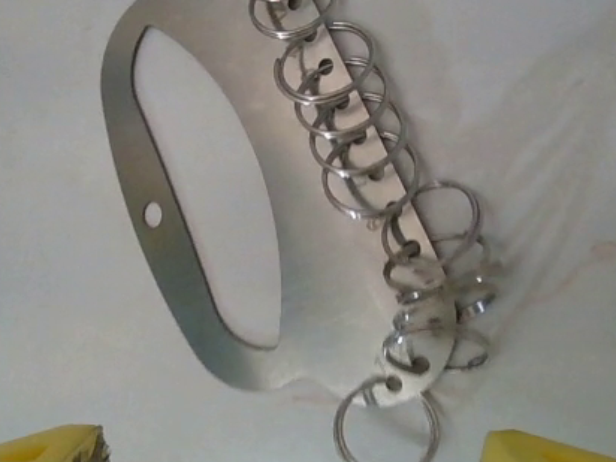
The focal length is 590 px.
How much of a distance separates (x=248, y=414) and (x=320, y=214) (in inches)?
2.36

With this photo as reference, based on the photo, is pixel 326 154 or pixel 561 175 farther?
pixel 326 154

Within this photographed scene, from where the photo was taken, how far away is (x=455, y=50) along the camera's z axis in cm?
13.7

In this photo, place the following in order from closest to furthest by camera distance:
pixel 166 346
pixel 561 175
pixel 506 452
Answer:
pixel 506 452
pixel 561 175
pixel 166 346

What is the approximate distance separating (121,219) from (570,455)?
0.484 ft

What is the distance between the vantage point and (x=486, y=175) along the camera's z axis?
0.436 feet

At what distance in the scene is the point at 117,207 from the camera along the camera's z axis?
0.619ft

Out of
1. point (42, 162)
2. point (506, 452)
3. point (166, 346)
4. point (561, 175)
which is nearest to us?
point (506, 452)

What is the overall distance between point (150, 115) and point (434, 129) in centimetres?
9.1

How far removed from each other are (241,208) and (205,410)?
0.060 meters

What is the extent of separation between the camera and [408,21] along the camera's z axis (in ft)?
0.467

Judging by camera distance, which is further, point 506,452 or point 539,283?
point 539,283

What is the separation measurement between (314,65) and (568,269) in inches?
3.12

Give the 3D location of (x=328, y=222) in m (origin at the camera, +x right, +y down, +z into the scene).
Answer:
(0.005, -0.002, 0.151)

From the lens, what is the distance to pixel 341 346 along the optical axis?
149 millimetres

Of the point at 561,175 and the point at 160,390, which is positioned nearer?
the point at 561,175

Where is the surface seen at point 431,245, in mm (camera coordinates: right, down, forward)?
(28, 4, 137)

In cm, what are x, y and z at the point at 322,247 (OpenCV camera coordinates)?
(0.4, 0.4, 15.2)

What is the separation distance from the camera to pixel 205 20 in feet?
0.564

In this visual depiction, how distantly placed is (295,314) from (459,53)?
3.00 inches

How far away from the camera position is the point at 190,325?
17.3 cm

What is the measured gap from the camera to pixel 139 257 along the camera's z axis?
183 millimetres

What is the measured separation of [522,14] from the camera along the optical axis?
130 mm
